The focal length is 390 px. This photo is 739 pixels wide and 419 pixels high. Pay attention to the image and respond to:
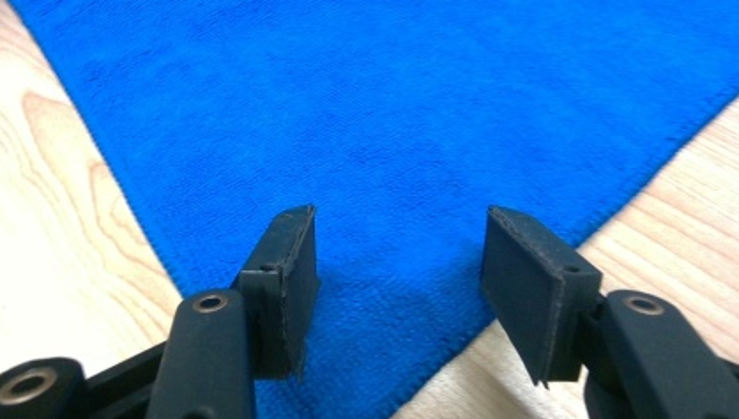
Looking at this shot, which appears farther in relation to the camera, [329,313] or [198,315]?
[329,313]

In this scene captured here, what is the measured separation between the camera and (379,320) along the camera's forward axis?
0.112 metres

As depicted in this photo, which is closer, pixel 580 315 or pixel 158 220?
pixel 580 315

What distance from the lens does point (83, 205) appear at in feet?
0.437

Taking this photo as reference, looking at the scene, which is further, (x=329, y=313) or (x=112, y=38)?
(x=112, y=38)

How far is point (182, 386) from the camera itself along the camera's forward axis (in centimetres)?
4.7

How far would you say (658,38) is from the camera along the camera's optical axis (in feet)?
0.538

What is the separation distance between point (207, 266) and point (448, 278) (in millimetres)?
75

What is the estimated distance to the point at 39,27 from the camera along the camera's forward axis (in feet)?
0.594

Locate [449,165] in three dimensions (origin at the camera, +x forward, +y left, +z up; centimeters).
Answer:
(13.7, -2.9, 1.6)

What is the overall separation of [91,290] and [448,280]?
4.39 inches

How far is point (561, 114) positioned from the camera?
0.481ft

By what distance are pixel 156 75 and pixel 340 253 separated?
0.380 ft

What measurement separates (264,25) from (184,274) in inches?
4.70

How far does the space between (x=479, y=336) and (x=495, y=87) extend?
0.098 m

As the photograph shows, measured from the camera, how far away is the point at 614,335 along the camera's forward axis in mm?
58

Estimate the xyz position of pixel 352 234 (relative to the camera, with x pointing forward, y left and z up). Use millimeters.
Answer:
(126, 5, -8)

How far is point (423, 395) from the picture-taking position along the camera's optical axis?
103mm

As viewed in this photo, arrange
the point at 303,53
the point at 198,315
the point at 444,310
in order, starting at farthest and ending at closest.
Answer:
the point at 303,53, the point at 444,310, the point at 198,315

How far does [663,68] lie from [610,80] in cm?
2.4

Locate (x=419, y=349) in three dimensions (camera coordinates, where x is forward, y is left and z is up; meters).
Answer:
(0.108, -0.014, -0.039)

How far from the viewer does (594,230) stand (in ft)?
0.405

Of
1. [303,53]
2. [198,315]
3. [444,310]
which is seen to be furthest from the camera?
[303,53]
